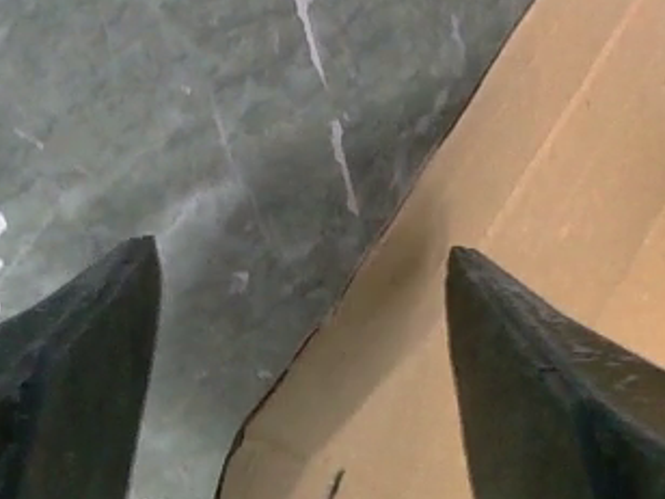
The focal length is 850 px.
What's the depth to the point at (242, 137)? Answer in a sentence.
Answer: The photo places the point at (242, 137) at a depth of 24.1 centimetres.
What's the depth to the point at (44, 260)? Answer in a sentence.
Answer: The photo places the point at (44, 260) at a depth of 21.8 centimetres.
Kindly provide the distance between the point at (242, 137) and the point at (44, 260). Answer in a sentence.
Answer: A straight line from the point at (242, 137) to the point at (44, 260) would be 6.4 centimetres long.
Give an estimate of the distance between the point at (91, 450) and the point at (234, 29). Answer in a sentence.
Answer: The Euclidean distance from the point at (91, 450) to the point at (234, 29) measures 15.4 centimetres.
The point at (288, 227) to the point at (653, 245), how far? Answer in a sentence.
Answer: The point at (288, 227) and the point at (653, 245) are 14.6 centimetres apart.
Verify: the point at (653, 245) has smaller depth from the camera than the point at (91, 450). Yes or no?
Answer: no
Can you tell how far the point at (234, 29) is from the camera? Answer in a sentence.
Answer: From the look of it, the point at (234, 29) is 23.4 centimetres from the camera.
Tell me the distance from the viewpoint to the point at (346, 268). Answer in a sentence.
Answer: In this image, the depth of the point at (346, 268) is roughly 26.6 centimetres.
